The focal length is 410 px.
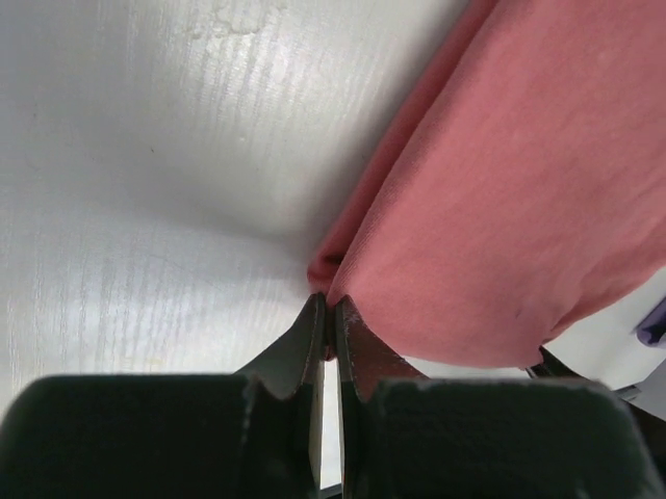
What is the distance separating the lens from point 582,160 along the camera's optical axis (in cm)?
18.7

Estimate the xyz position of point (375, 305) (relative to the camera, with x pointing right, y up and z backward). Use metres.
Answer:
(0.018, -0.020, -0.173)

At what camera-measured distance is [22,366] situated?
0.127 metres

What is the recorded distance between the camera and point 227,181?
0.122 meters

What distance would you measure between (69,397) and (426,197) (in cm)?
13.7

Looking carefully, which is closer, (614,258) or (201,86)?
(201,86)

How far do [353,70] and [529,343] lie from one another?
22.8 cm

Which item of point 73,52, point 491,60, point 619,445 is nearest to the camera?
point 619,445

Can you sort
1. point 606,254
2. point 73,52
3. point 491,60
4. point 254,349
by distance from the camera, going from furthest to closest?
point 606,254 > point 254,349 > point 491,60 > point 73,52

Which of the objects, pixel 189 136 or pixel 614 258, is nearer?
pixel 189 136

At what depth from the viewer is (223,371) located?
17.1cm

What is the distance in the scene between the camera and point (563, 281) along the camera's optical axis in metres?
0.246

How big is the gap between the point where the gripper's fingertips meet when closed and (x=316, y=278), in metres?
0.012

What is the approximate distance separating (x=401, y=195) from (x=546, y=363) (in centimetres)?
21.2

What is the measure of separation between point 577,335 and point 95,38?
403 millimetres

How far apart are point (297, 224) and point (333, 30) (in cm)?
6.1

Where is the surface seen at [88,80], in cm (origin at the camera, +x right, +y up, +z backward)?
(-5.5, 4.0, -9.2)

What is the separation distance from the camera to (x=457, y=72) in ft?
0.426

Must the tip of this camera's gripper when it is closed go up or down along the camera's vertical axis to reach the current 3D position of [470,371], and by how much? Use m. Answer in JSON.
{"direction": "down", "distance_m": 0.061}

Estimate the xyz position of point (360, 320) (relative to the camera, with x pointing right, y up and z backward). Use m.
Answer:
(0.008, -0.018, -0.115)

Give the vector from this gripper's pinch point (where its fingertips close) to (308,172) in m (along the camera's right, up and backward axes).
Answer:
(-0.006, 0.045, 0.016)

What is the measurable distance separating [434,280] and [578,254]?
0.349ft

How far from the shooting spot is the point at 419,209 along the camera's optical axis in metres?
0.155

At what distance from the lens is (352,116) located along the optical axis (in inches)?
5.09

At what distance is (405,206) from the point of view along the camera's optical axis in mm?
150

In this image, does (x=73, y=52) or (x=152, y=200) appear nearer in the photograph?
(x=73, y=52)

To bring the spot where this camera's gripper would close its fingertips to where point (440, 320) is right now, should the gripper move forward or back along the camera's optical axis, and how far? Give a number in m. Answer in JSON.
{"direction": "forward", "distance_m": 0.058}
